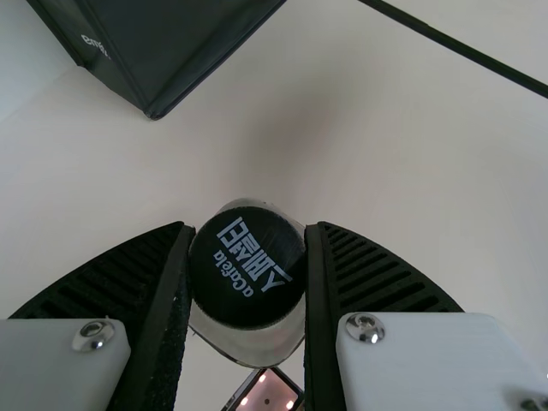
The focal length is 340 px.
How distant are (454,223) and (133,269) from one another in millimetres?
297

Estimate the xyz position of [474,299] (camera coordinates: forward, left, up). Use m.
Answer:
(0.285, -0.173, -0.085)

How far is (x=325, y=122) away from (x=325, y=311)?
0.291 meters

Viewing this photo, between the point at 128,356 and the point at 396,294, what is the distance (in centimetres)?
6.4

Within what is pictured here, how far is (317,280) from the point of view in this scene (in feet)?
0.308

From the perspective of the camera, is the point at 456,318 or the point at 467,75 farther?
the point at 467,75

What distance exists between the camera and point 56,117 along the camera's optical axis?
1.184 ft

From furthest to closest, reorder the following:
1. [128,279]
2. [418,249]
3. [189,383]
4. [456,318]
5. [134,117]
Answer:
[134,117] > [418,249] > [189,383] > [128,279] > [456,318]

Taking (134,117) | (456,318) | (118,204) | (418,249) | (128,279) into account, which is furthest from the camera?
(134,117)

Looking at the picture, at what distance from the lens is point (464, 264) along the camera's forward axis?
11.62 inches

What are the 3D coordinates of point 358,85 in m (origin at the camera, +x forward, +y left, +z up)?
(0.363, -0.092, 0.126)

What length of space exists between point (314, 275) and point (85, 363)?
59mm

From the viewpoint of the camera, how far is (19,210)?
1.066 ft

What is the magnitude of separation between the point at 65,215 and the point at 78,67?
18.2 centimetres

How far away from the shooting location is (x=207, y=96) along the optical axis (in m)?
0.364

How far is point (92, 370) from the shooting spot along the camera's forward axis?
6.0cm

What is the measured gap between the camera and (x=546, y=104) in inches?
13.71

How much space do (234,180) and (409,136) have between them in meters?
0.184

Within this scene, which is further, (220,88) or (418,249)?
(220,88)

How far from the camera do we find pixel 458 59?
372mm

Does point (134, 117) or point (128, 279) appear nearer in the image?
point (128, 279)

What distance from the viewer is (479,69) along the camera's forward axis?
0.366 metres

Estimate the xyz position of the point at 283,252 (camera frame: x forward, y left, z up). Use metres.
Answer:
(0.108, -0.003, -0.017)
